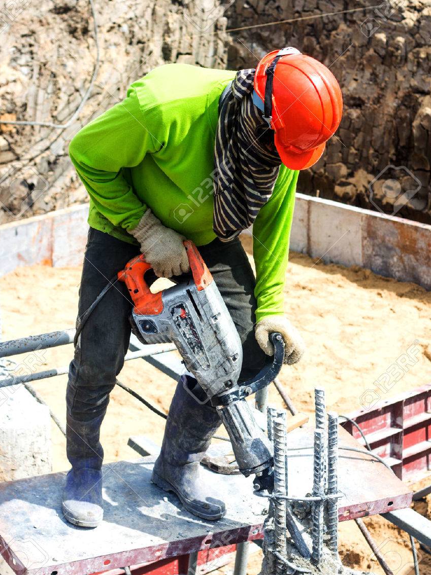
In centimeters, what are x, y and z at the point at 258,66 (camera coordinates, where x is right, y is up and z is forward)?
(14, 69, 241)

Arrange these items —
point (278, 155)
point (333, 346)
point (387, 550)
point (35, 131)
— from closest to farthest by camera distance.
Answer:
point (278, 155) < point (387, 550) < point (333, 346) < point (35, 131)

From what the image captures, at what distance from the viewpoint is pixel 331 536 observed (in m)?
2.65

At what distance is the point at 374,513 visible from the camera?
307cm

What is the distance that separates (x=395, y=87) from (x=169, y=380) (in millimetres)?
5090

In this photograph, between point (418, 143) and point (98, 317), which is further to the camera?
point (418, 143)

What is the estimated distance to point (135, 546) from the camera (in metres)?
2.73

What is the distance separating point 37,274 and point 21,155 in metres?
1.81

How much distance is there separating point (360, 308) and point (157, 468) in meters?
4.48

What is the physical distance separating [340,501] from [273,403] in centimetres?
282

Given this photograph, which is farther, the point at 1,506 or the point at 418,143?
the point at 418,143

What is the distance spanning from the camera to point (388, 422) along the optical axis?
490 cm

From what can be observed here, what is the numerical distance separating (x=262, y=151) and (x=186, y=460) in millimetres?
1274

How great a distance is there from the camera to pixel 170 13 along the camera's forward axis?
9.91 meters

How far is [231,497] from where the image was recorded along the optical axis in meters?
3.12

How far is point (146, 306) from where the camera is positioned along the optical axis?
8.94 feet

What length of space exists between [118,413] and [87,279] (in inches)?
123

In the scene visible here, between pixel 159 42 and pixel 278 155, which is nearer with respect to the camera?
pixel 278 155

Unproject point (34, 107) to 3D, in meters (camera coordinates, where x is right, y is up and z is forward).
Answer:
(-2.06, 2.05, 8.78)

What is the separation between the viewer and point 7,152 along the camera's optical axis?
28.2 ft

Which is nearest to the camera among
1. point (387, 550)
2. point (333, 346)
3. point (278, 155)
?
point (278, 155)

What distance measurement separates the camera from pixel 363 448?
11.4 ft

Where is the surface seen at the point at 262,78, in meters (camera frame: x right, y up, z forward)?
(0.14, 0.63, 2.34)
